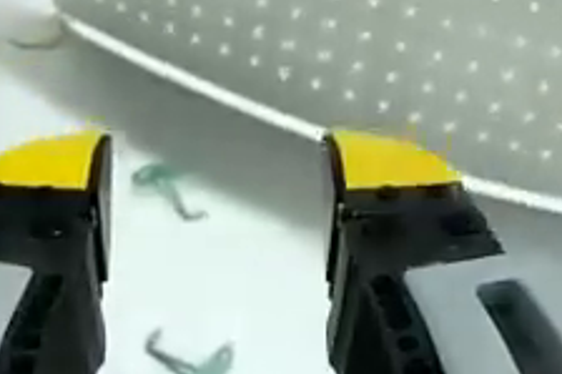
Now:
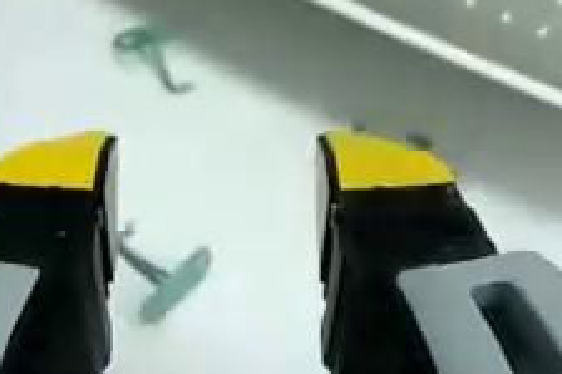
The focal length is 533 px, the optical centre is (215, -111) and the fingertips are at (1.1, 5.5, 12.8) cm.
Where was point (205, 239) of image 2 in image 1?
[227, 339]
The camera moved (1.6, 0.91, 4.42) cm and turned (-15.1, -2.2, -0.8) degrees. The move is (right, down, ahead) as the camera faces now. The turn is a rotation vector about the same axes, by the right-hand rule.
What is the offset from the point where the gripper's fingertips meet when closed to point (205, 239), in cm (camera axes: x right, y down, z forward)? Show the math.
In image 1: (227, 339)
Lens distortion: too large to triangulate
Depth ≈ 20.8 cm
Right of the camera ≈ -0.4 cm
Down from the camera ≈ 16.2 cm
From the fingertips = (right, down, depth) - fingertips = (-0.4, 16.2, 20.8) - (1.1, 5.5, 12.8) = (-1.5, 10.7, 8.0) cm
If I closed now, would that point be between the fingertips? no
